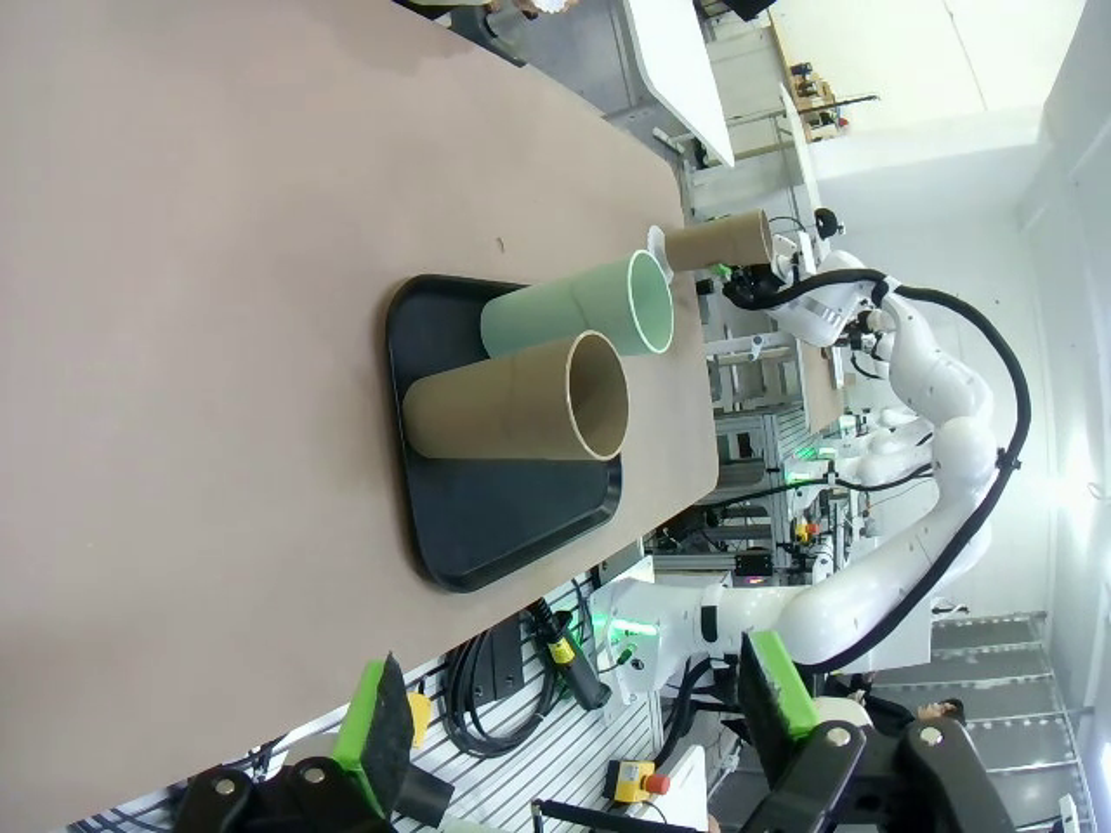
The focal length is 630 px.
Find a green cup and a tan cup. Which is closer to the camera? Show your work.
Green cup: pixel (618, 299), depth ~ 47.7 cm
Tan cup: pixel (549, 400), depth ~ 38.7 cm
Depths: 38.7 < 47.7
Closer to the camera: tan cup
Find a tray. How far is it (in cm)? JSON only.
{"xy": [483, 516], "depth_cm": 54.8}
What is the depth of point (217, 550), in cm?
33.8
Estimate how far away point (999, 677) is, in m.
3.728
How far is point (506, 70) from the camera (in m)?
0.645
